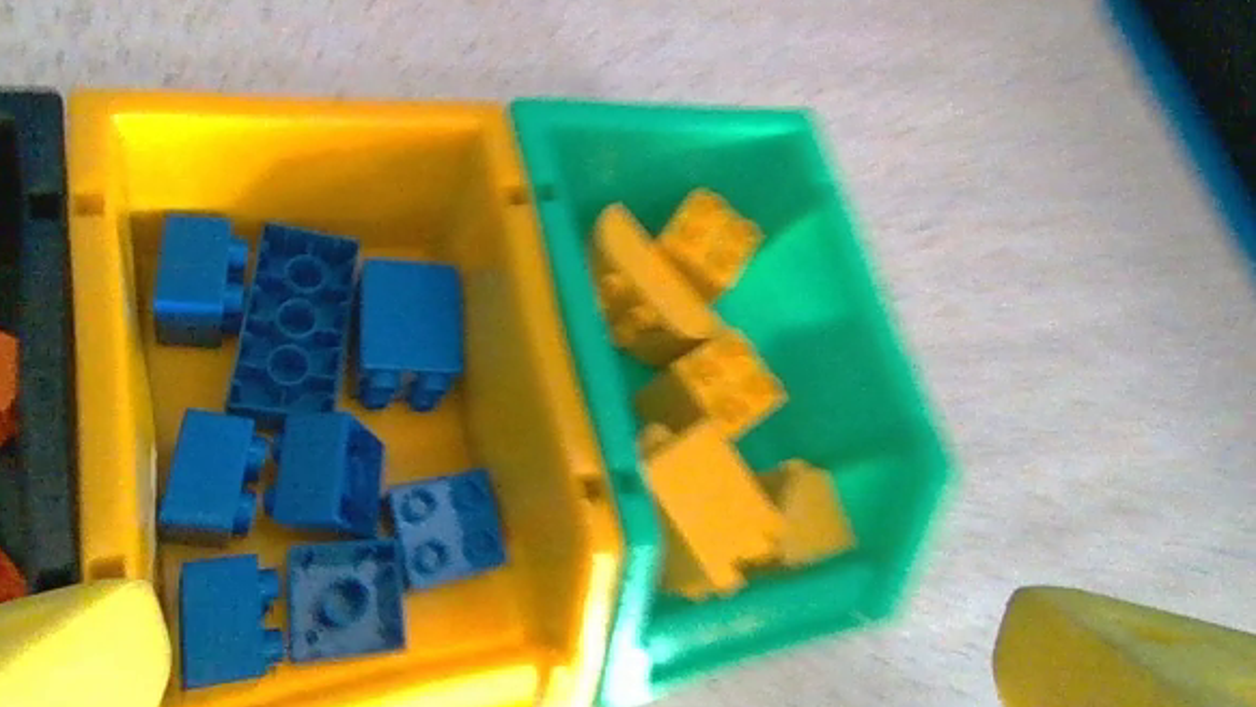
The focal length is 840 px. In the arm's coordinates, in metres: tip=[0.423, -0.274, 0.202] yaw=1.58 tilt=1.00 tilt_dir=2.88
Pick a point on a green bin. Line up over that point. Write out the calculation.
Green bin: pixel (890, 451)
Where the gripper would land: (364, 695)
Error right in the picture ~ 0.160 m
Error up in the picture ~ 0.078 m
Picture right, in the arm's axes = (cos(yaw), sin(yaw)) = (cos(1.58), sin(1.58)) = (-0.009, 1.000)
Picture up, in the arm's axes = (-sin(yaw), cos(yaw)) = (-1.000, -0.009)
Move = error right * picture right + error up * picture up = 0.160 * (-0.009, 1.000) + 0.078 * (-1.000, -0.009) = (-0.079, 0.159) m
Target = tip + move = (0.423, -0.274) + (-0.079, 0.159) = (0.344, -0.115) m
Distance to move = sqrt((-0.079)**2 + 0.159**2) = 0.178 m
Already lined up (within 0.02 m)? 0.178 >= 0.02, so no
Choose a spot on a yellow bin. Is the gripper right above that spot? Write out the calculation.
Yellow bin: pixel (395, 160)
Where the gripper would land: (364, 695)
Error right in the picture ~ -0.012 m, ignoring height (the point only appears right of the landing spot because of the viewpoint)
Error up in the picture ~ 0.148 m
Picture right, in the arm's axes = (cos(yaw), sin(yaw)) = (cos(1.58), sin(1.58)) = (-0.009, 1.000)
Picture up, in the arm's axes = (-sin(yaw), cos(yaw)) = (-1.000, -0.009)
Move = error right * picture right + error up * picture up = -0.012 * (-0.009, 1.000) + 0.148 * (-1.000, -0.009) = (-0.148, -0.013) m
Target = tip + move = (0.423, -0.274) + (-0.148, -0.013) = (0.275, -0.287) m
Distance to move = sqrt((-0.148)**2 + (-0.013)**2) = 0.149 m
Lined up (within 0.02 m)? 0.149 >= 0.02, so no
